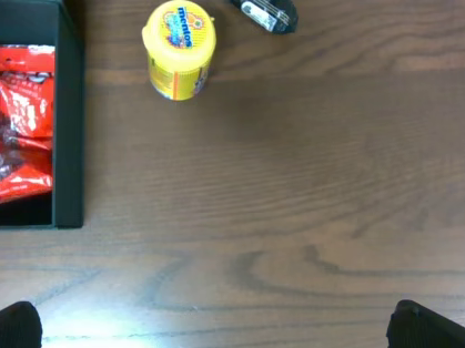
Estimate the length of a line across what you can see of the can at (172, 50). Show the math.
Real size ≈ 5.4 cm
Edge pixels: (149, 55), (215, 43)
Size in the image = sqrt((215 - 149)^2 + (55 - 43)^2) = 67 px
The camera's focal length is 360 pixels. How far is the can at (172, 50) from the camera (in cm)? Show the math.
Depth = focal length * real size / size in the image = 360 * 5.4 / 67 = 29.0 cm
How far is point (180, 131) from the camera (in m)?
0.366
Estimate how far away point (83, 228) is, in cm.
34.7
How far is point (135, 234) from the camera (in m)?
0.352
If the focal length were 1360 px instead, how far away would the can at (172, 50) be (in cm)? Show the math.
Depth = focal length * real size / size in the image = 1360 * 5.4 / 67 = 109.6 cm
